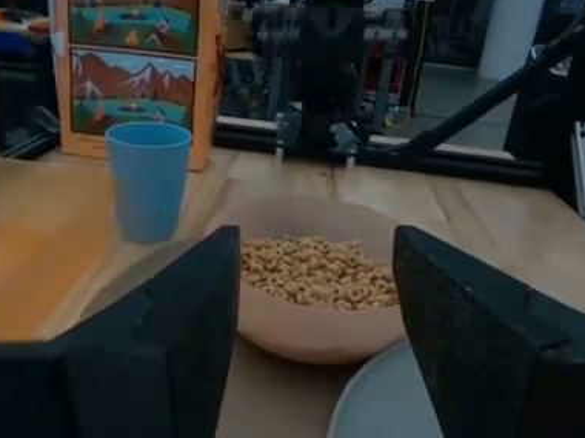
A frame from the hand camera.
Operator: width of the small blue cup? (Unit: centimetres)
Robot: 6.3 cm
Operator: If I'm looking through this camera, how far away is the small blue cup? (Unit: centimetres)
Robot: 43.6 cm
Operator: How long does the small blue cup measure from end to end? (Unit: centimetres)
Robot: 11.9 cm
